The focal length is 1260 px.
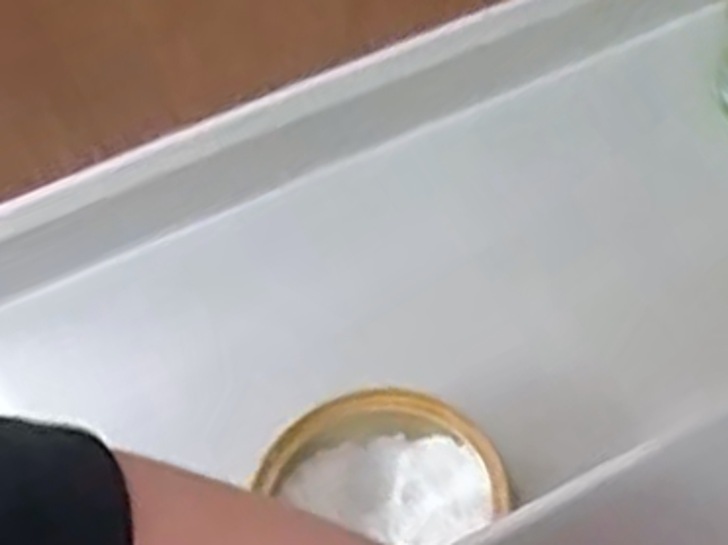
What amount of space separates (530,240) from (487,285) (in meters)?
0.03

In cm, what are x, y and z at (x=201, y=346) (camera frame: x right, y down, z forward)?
(-8.2, 3.6, 64.4)

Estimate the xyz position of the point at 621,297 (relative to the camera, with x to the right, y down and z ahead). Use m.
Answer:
(0.131, 0.012, 0.637)

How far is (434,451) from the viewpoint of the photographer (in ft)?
1.70

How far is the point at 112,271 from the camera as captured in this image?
2.075ft

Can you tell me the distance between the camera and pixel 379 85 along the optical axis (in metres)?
0.62

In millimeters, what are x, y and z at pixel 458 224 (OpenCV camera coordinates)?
(48, -25, 641)

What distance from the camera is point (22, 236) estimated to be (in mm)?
595

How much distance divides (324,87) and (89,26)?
4.61 inches

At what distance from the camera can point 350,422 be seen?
1.684ft

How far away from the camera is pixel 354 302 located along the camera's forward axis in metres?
0.65

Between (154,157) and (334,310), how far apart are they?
121 millimetres

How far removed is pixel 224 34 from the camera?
0.63m

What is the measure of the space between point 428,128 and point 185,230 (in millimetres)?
135

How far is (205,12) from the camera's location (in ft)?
2.02

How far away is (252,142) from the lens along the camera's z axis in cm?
61.5

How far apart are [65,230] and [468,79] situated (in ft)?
0.70

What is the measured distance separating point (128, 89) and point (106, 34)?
4.9 centimetres
